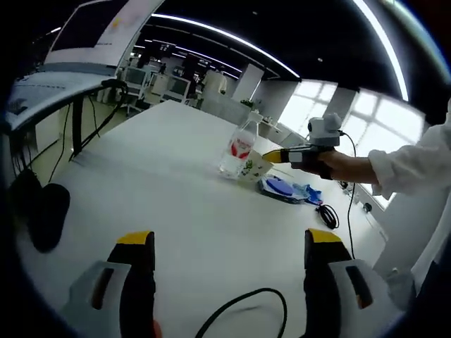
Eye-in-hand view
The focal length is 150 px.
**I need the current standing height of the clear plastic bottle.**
Around 16.0 cm

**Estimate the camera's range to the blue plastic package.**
Around 52.6 cm

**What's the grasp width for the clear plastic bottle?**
Around 5.4 cm

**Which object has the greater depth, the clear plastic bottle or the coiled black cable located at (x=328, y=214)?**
The coiled black cable

